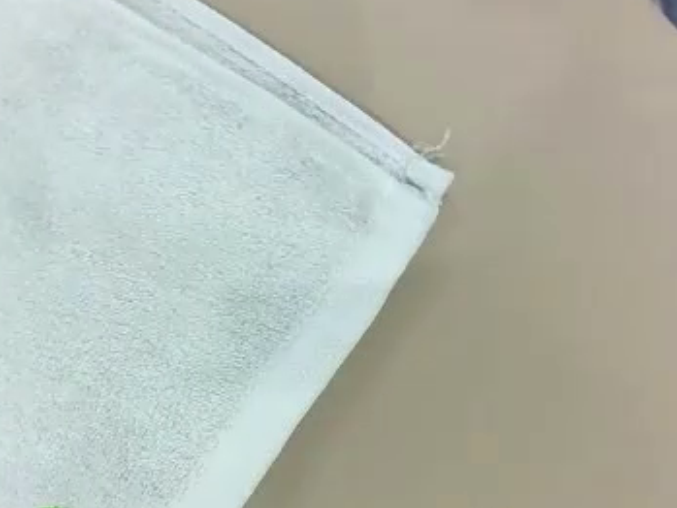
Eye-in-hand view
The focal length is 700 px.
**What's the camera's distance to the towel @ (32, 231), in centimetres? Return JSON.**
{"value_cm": 21.8}

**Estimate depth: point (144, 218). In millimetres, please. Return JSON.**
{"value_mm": 223}

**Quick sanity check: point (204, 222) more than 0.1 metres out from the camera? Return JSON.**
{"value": true}

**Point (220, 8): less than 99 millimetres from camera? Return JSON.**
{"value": false}

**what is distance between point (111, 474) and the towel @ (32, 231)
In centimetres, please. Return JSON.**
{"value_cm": 8.8}

